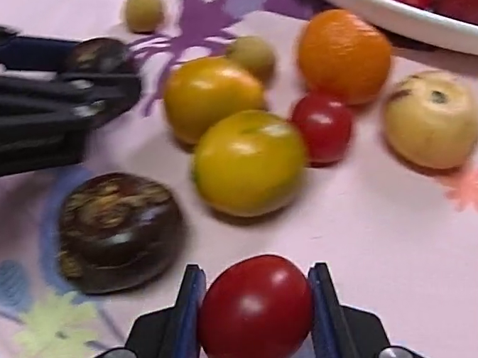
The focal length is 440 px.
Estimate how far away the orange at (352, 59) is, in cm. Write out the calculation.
Physical size ≈ 4.3 cm
Endpoints: (299, 38), (388, 73)
Size in the image = √((388 − 299)² + (73 − 38)²) = 96 px
Depth = focal length × physical size / size in the image = 440 × 4.3 / 96 = 19.7 cm
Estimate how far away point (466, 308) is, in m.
0.143
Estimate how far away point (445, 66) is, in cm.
23.0
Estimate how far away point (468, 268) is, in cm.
15.3
